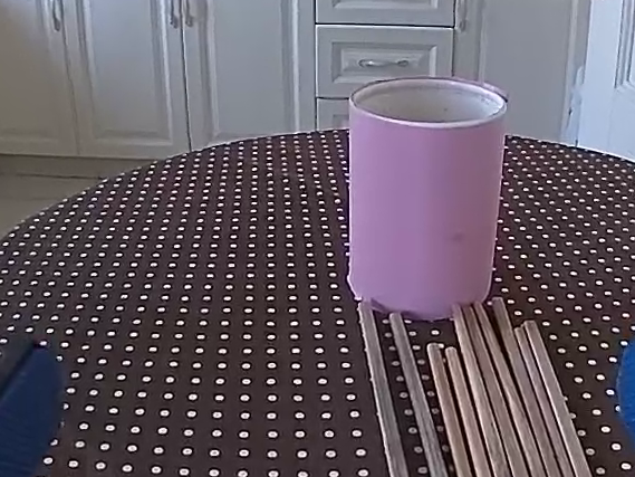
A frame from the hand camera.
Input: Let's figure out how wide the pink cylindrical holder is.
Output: around 6.8 centimeters
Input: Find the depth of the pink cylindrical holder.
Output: around 28.6 centimeters
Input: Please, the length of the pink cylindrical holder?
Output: around 11.7 centimeters
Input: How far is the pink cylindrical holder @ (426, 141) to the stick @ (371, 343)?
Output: around 9.3 centimeters
